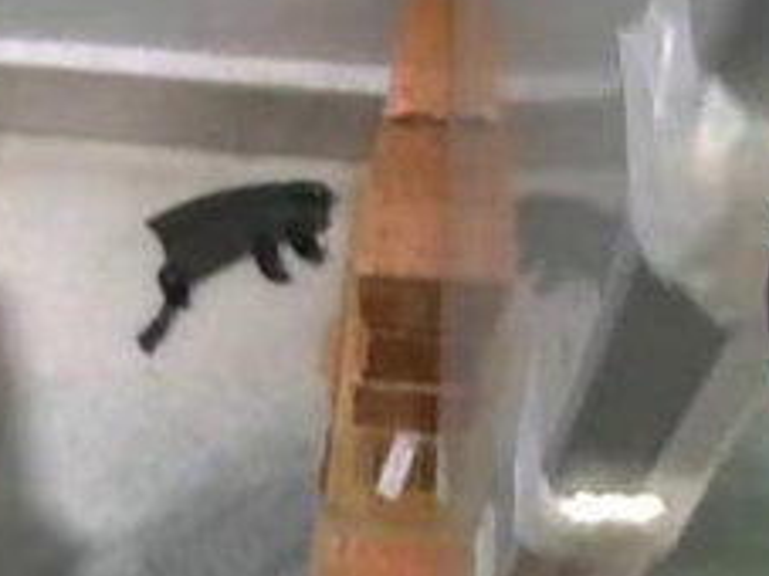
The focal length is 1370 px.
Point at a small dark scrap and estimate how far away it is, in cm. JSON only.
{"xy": [242, 221], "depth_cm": 90.5}
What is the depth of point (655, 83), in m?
0.180
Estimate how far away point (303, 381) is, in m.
0.855
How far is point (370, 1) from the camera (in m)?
0.827
